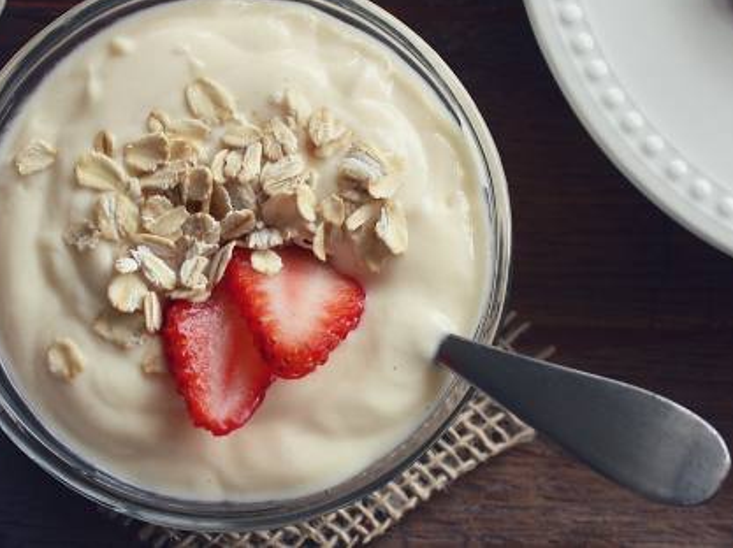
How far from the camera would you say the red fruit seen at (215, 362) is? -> 44.8 centimeters
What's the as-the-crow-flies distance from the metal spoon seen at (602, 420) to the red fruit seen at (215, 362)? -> 8.3 centimeters
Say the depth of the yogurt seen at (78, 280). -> 45.4 centimeters
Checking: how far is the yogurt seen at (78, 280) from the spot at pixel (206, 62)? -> 5.5 centimeters
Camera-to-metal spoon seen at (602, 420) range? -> 43.3 centimeters
